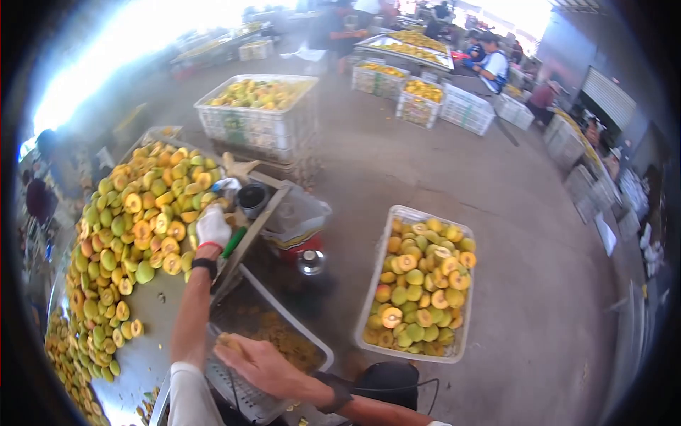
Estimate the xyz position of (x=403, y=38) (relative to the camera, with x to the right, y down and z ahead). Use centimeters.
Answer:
(110.7, -342.5, 310.3)

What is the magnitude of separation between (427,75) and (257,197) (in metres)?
2.650

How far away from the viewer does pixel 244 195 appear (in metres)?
0.576

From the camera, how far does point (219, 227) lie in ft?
1.507

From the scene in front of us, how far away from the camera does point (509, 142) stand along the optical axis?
63.70 inches

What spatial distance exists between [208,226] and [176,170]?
0.354 meters

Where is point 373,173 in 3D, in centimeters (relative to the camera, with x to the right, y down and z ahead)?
(18.1, -27.8, 145.5)

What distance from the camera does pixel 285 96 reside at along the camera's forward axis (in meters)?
0.820

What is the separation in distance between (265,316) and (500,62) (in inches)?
140.34

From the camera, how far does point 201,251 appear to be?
0.402 m

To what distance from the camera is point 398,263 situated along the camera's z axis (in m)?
0.686

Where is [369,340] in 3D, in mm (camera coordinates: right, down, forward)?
(74, 409, 622)

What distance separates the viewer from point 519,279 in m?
1.280

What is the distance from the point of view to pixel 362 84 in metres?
1.880

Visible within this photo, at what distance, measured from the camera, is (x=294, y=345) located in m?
0.731

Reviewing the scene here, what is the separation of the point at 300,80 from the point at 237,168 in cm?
56.0
